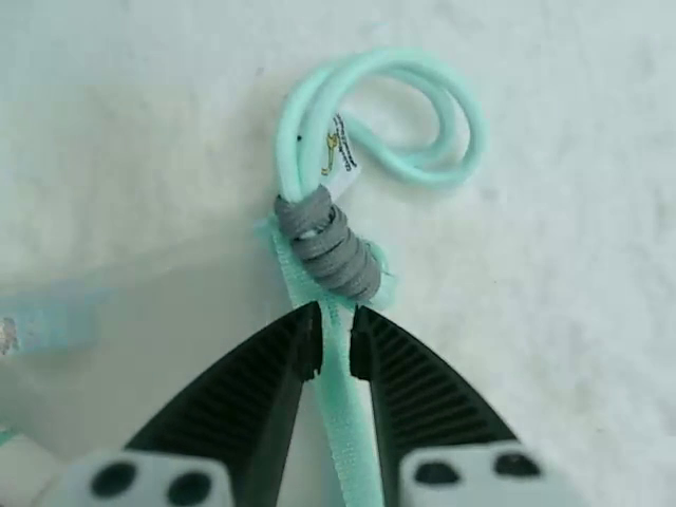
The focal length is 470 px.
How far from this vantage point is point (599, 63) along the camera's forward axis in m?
0.160

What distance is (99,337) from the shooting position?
0.567ft

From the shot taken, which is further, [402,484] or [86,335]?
[86,335]

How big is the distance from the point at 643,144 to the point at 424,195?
73mm

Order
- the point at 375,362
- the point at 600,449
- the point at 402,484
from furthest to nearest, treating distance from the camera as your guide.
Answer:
the point at 600,449, the point at 375,362, the point at 402,484

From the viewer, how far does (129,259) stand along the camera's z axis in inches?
6.84

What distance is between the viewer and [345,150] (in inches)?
5.88

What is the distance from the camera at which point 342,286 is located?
0.443 feet

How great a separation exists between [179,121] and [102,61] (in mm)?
39

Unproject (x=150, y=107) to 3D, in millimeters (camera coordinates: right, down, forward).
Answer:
(-73, -54, 177)

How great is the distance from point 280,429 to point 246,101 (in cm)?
12.0

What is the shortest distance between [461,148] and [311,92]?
58mm

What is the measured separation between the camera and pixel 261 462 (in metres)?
0.084

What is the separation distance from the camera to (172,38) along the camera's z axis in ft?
0.583

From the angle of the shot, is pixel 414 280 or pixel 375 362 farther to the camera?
pixel 414 280

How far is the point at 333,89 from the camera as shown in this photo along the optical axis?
13.0 cm

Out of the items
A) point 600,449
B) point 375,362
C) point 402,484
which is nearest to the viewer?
point 402,484

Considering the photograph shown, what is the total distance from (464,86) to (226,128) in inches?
3.31

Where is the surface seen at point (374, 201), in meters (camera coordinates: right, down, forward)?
(0.009, -0.018, 0.165)

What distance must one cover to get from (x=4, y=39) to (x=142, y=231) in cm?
9.8

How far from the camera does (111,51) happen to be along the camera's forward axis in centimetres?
18.0

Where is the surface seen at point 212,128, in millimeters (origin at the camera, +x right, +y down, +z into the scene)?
(-49, -46, 173)
